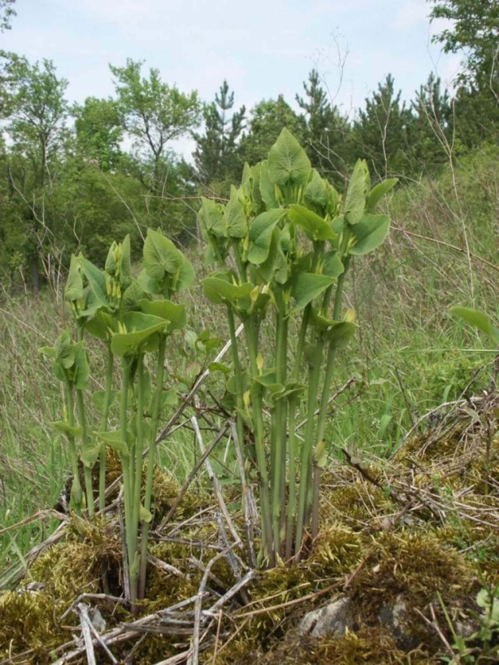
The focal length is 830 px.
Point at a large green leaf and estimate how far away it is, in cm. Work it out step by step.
Position in the image: (357, 193)
Edge pixels: (352, 223), (362, 159)
Size in the image = √((362 − 352)² + (223 − 159)²) = 65 px
Physical size ≈ 7.1 cm
Depth = focal length × physical size ÷ size in the image = 830 × 7.1 ÷ 65 = 90.7 cm
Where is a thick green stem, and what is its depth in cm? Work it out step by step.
Position in the image: (326, 402)
Edge pixels: (312, 536), (346, 258)
Size in the image = √((346 − 312)² + (536 − 258)²) = 280 px
Physical size ≈ 32.2 cm
Depth = focal length × physical size ÷ size in the image = 830 × 32.2 ÷ 280 = 95.5 cm
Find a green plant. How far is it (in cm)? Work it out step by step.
Position in the image: (302, 292)
Edge pixels: (272, 561), (292, 139)
Size in the image = √((292 − 272)² + (561 − 139)²) = 422 px
Physical size ≈ 47.5 cm
Depth = focal length × physical size ÷ size in the image = 830 × 47.5 ÷ 422 = 93.4 cm
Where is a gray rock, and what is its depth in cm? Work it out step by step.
Position in the image: (327, 620)
Edge pixels: (299, 631), (349, 608)
Size in the image = √((349 − 299)² + (631 − 608)²) = 55 px
Physical size ≈ 5.8 cm
Depth = focal length × physical size ÷ size in the image = 830 × 5.8 ÷ 55 = 87.5 cm
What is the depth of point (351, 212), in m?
0.907
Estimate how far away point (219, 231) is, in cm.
90.5
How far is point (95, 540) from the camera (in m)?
0.987
